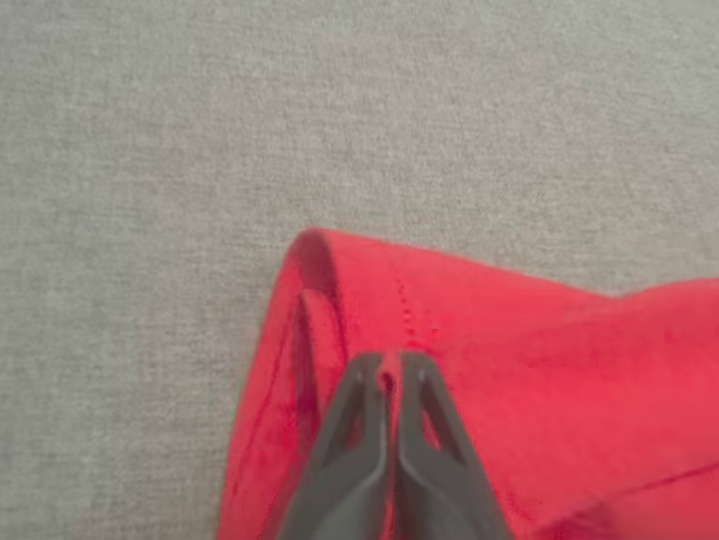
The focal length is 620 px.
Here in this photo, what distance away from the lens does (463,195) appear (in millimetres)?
170

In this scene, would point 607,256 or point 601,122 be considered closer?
point 607,256

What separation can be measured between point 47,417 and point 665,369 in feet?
0.422

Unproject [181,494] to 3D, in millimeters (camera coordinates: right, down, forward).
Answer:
(-33, 42, 118)

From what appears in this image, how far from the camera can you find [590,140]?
0.194 meters

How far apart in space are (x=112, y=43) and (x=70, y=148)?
3.8 cm

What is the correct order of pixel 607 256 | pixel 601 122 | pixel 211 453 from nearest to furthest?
pixel 211 453 → pixel 607 256 → pixel 601 122

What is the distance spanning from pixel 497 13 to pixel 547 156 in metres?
0.067

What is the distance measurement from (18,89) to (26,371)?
0.074 meters

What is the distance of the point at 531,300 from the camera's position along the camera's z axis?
14.1cm

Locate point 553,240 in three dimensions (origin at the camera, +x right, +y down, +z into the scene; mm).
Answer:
(53, -8, 168)

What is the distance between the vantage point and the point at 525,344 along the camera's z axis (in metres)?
0.128

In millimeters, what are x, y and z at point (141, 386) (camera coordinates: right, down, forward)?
(-43, 23, 126)

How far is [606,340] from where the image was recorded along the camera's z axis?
0.134m

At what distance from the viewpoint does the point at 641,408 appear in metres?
0.129

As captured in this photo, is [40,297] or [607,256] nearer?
[40,297]

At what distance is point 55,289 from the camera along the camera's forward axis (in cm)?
13.2

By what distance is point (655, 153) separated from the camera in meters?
0.198

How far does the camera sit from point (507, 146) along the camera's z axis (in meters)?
0.184

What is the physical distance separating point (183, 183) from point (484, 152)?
85mm

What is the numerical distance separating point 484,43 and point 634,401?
0.132 metres

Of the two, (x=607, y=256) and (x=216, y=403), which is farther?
(x=607, y=256)

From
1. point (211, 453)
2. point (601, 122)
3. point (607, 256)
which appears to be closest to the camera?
point (211, 453)
